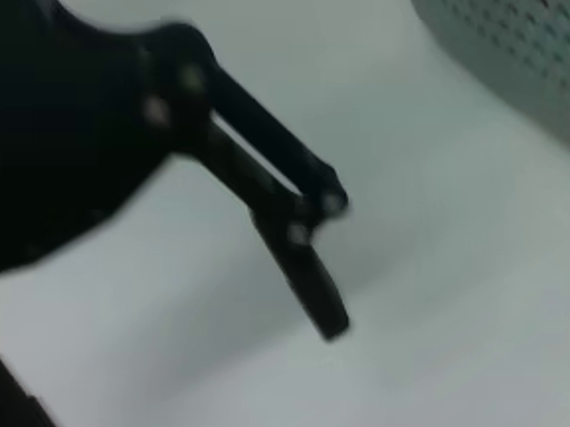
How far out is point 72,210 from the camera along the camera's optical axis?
9.98 inches

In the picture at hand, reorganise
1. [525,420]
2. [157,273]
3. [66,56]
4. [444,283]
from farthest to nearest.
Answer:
[157,273] > [444,283] > [525,420] > [66,56]

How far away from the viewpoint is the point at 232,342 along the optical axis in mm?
382

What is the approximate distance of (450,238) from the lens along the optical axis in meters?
0.38

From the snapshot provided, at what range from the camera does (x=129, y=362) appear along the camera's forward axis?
0.40 m

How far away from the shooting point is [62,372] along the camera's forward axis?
404 millimetres

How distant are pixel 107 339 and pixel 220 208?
6.4cm

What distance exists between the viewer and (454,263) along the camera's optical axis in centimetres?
36.9

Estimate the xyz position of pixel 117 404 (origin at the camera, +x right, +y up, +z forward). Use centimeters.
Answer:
(-5.2, -5.9, 38.2)

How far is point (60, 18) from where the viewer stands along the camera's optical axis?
0.793 ft

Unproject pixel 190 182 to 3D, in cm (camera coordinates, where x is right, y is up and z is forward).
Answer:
(-3.6, 1.2, 45.9)

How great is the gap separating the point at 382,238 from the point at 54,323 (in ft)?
0.40

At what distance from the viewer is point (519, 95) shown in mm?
393

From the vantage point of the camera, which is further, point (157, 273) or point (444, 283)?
point (157, 273)

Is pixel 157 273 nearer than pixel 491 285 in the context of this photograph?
No

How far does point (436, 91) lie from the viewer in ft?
1.44

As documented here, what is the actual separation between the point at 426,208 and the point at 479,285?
44 mm

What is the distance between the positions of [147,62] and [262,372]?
143 millimetres

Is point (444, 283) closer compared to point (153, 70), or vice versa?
point (153, 70)

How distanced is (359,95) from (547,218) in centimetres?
11.5

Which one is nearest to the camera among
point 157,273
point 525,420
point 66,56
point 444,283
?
point 66,56

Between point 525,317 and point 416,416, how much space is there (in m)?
0.04

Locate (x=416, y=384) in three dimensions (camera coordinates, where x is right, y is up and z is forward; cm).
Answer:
(3.7, -4.8, 33.9)
